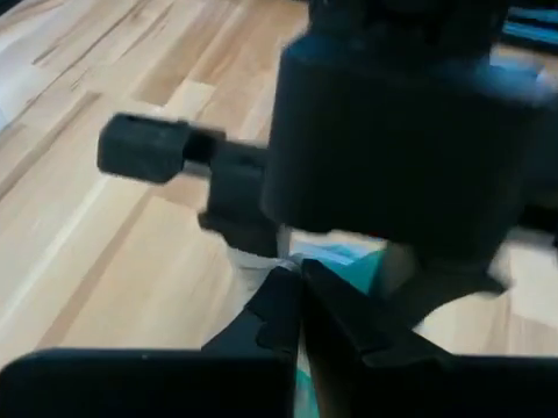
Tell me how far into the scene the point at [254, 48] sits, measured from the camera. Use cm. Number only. 48.8
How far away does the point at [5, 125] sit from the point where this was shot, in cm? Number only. 37.0
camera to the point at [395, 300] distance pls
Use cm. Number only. 12.7
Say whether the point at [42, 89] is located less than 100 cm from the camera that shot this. yes
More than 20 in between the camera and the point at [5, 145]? no
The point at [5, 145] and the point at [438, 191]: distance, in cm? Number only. 41.8
